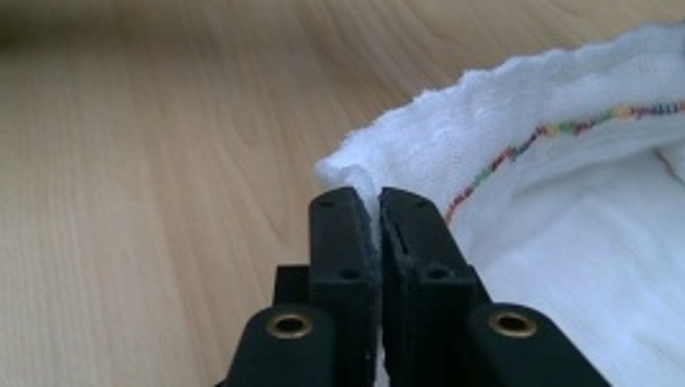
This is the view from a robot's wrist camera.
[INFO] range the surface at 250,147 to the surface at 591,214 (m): 0.149
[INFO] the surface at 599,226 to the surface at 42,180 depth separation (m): 0.032
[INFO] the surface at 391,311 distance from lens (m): 0.089
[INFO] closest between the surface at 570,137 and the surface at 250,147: surface at 570,137
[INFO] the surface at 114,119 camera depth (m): 0.233
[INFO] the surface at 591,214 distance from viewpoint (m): 0.243
